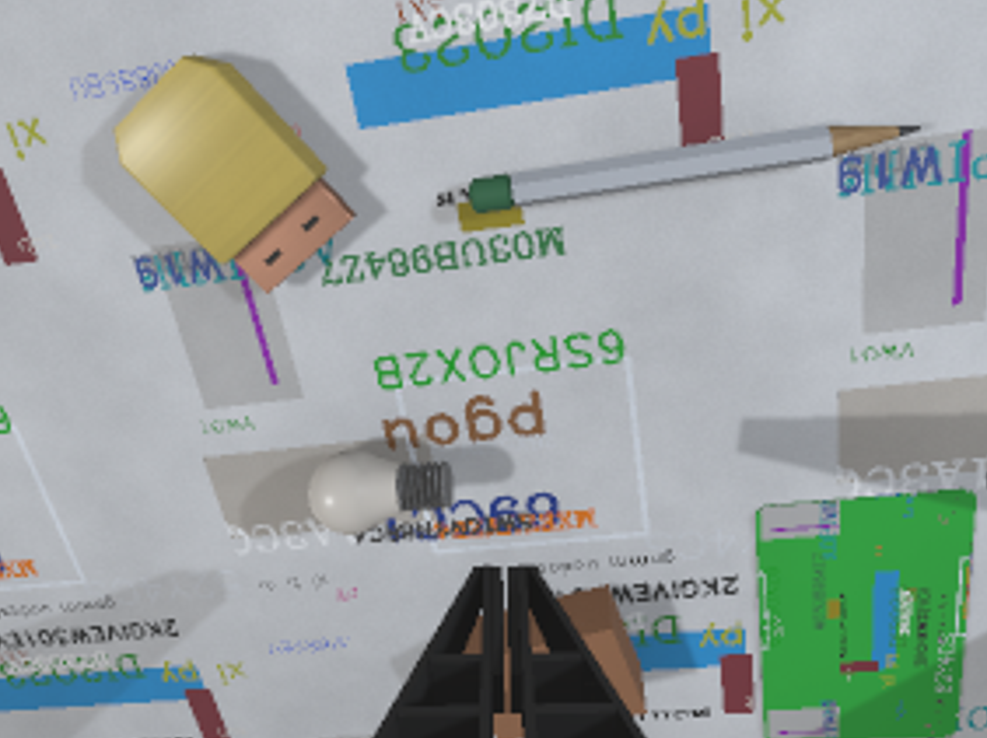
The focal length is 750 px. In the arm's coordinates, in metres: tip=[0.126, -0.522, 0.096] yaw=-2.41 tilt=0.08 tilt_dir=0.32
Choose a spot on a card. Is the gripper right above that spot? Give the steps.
Card: pixel (862, 617)
Where the gripper would land: (519, 422)
Error right in the image ≈ 0.093 m
Error up in the image ≈ -0.058 m
Image right, in the arm's axes = (cos(yaw), sin(yaw)) = (cos(-2.41), sin(-2.41)) = (-0.744, -0.668)
Image up, in the arm's axes = (-sin(yaw), cos(yaw)) = (0.668, -0.744)
Move = error right · image right + error up · image up = 0.093 · (-0.744, -0.668) + (-0.058) · (0.668, -0.744) = (-0.108, -0.019) m
New position = tip + move = (0.126, -0.522) + (-0.108, -0.019) = (0.018, -0.541) m
Length of the move = √((-0.108)² + (-0.019)²) = 0.110 m
Lined up (within 0.02 m)? 0.110 ≥ 0.02, so no
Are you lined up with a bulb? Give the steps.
Bulb: pixel (376, 491)
Where the gripper would land: (519, 422)
Error right in the image ≈ -0.034 m
Error up in the image ≈ -0.010 m
Image right, in the arm's axes = (cos(yaw), sin(yaw)) = (cos(-2.41), sin(-2.41)) = (-0.744, -0.668)
Image up, in the arm's axes = (-sin(yaw), cos(yaw)) = (0.668, -0.744)
Move = error right · image right + error up · image up = -0.034 · (-0.744, -0.668) + (-0.010) · (0.668, -0.744) = (0.019, 0.030) m
New position = tip + move = (0.126, -0.522) + (0.019, 0.030) = (0.145, -0.492) m
Length of the move = √(0.019² + 0.030²) = 0.036 m
Lined up (within 0.02 m)? 0.036 ≥ 0.02, so no
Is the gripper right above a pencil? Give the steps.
Pencil: pixel (677, 166)
Where the gripper would land: (519, 422)
Error right in the image ≈ 0.034 m
Error up in the image ≈ 0.066 m
Image right, in the arm's axes = (cos(yaw), sin(yaw)) = (cos(-2.41), sin(-2.41)) = (-0.744, -0.668)
Image up, in the arm's axes = (-sin(yaw), cos(yaw)) = (0.668, -0.744)
Move = error right · image right + error up · image up = 0.034 · (-0.744, -0.668) + 0.066 · (0.668, -0.744) = (0.019, -0.072) m
New position = tip + move = (0.126, -0.522) + (0.019, -0.072) = (0.145, -0.594) m
Length of the move = √(0.019² + (-0.072)²) = 0.074 m
Lined up (within 0.02 m)? 0.074 ≥ 0.02, so no
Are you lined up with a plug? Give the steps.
Plug: pixel (232, 169)
Where the gripper would land: (519, 422)
Error right in the image ≈ -0.061 m
Error up in the image ≈ 0.067 m
Image right, in the arm's axes = (cos(yaw), sin(yaw)) = (cos(-2.41), sin(-2.41)) = (-0.744, -0.668)
Image up, in the arm's axes = (-sin(yaw), cos(yaw)) = (0.668, -0.744)
Move = error right · image right + error up · image up = -0.061 · (-0.744, -0.668) + 0.067 · (0.668, -0.744) = (0.090, -0.009) m
New position = tip + move = (0.126, -0.522) + (0.090, -0.009) = (0.216, -0.531) m
Length of the move = √(0.090² + (-0.009)²) = 0.090 m
Lined up (within 0.02 m)? 0.090 ≥ 0.02, so no
